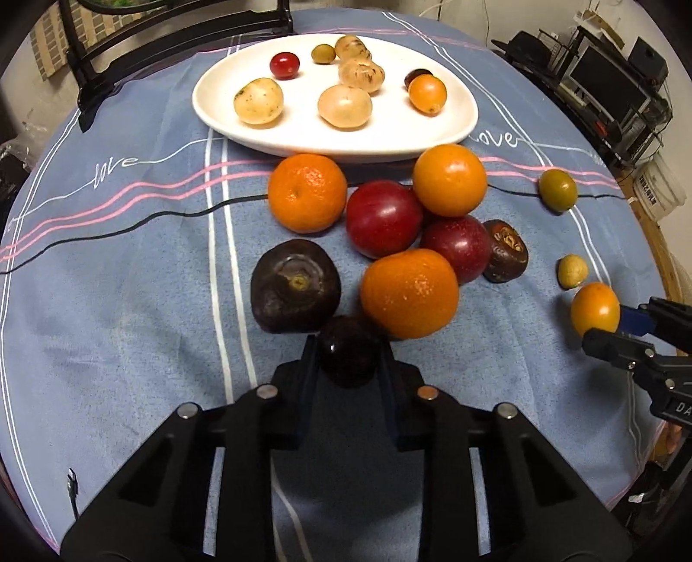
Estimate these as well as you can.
(1) What's the extra depth of point 148,106 beyond point 180,228 in inches? Answer in JSON.
Solution: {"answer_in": 2.1}
(2) What's the extra depth of point 375,78 beyond point 227,301 in inches? Answer in JSON.
Solution: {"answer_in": 2.2}
(3) What distance is point 321,187 from the camera at in inches? Answer in JSON.
Solution: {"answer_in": 5.1}
(4) How far does point 434,187 lie from the point of view of this shot in inches? Answer in JSON.
Solution: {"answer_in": 4.3}
(5) Need depth of point 298,331 from the camera. In inches, please. Answer in JSON.
Solution: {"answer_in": 4.7}
(6) What's the as-the-crow-flies distance from point 180,228 to point 375,78 in inches? Answer in JSON.
Solution: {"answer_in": 7.9}
